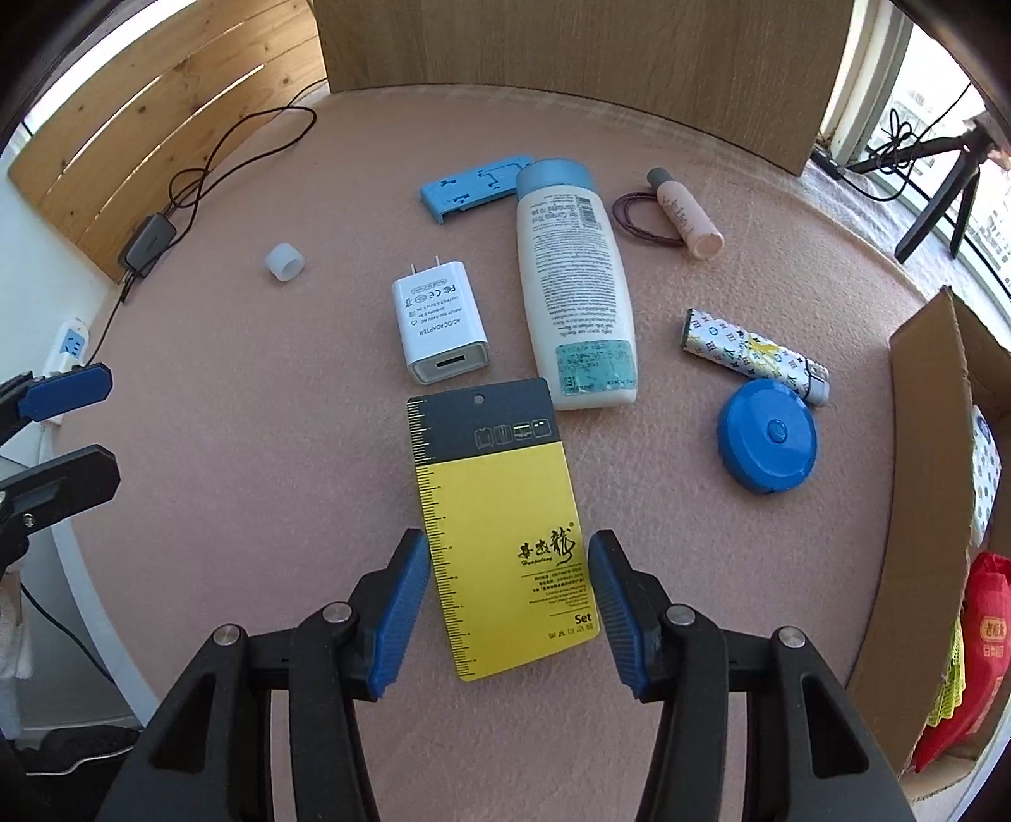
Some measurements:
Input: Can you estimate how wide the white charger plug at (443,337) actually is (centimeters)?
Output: 3.8cm or so.
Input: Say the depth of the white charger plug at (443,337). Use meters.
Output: 0.173m or so.
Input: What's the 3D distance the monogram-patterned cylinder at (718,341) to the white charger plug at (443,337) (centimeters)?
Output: It comes to 13.5cm.
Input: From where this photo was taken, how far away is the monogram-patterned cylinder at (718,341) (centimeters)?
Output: Looks like 17.0cm.
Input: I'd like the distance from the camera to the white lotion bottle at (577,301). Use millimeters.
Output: It's roughly 165mm from the lens.
